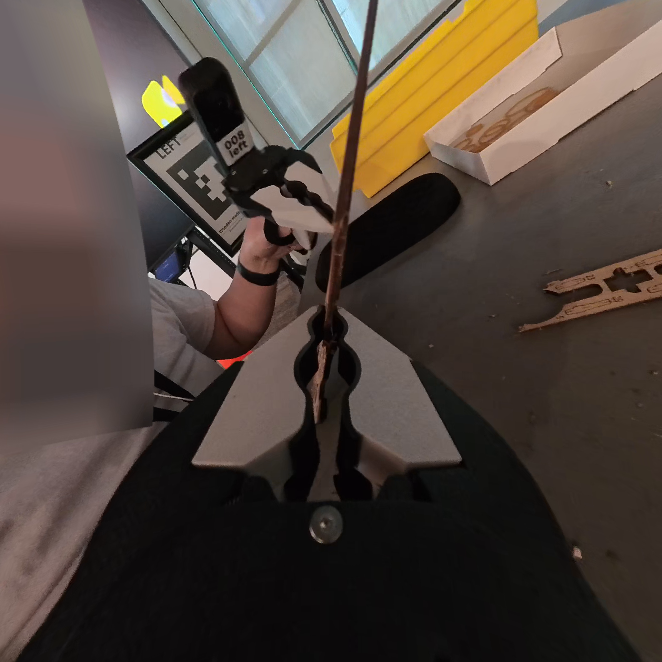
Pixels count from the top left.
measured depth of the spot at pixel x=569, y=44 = 0.316 meters
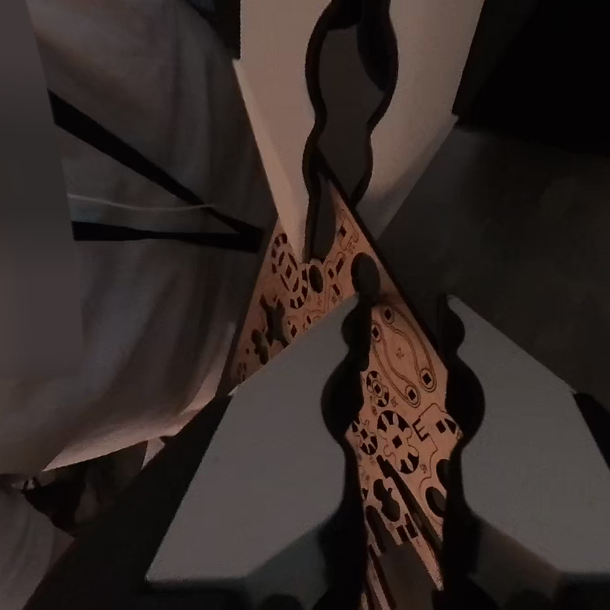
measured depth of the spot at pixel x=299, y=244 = 0.172 meters
